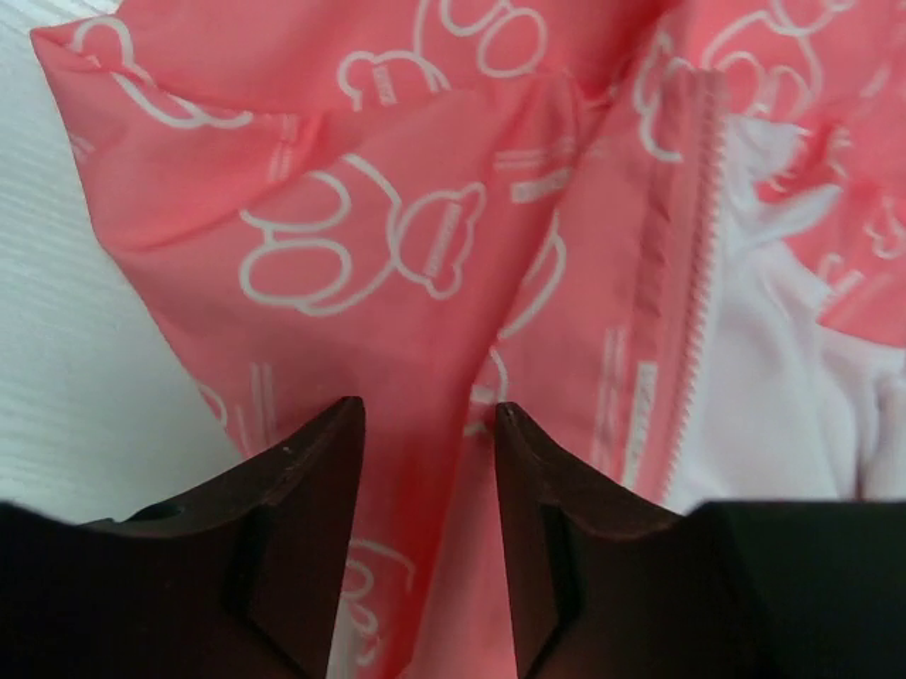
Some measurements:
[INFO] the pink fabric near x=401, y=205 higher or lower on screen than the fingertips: higher
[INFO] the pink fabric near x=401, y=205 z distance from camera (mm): 142
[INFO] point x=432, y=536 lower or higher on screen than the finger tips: lower
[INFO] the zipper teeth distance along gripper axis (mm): 51
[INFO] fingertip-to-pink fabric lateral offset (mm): 7 left
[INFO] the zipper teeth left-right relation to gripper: right
